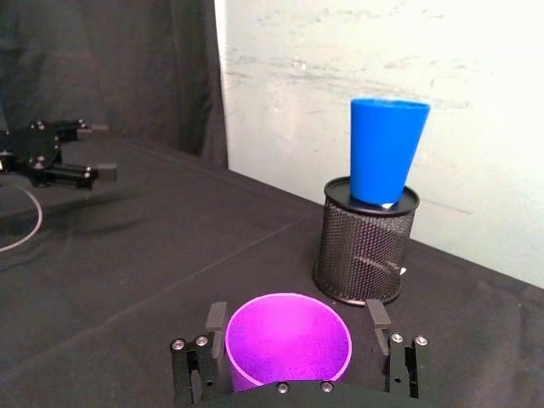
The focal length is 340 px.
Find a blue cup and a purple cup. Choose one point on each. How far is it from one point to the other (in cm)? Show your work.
Blue cup: at (386, 127), depth ≈ 25.5 cm
Purple cup: at (284, 336), depth ≈ 20.1 cm
Offset across the image ≈ 16.0 cm
Depth offset = 25.5 - 20.1 = 5.4 cm
Total distance = sqrt(offset across the image^2 + depth offset^2) = sqrt(16.0^2 + 5.4^2) = 16.9 cm
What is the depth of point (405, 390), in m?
0.118
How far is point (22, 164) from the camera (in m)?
0.325
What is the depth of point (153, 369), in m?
0.240
